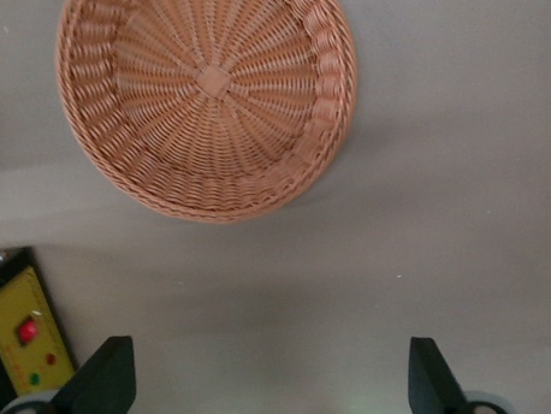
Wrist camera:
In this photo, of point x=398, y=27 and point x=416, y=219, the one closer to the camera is point x=398, y=27.
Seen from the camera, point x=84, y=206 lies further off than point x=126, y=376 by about 429 mm.
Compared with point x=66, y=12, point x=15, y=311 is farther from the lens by 106 mm.
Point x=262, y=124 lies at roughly 514 mm from the camera.
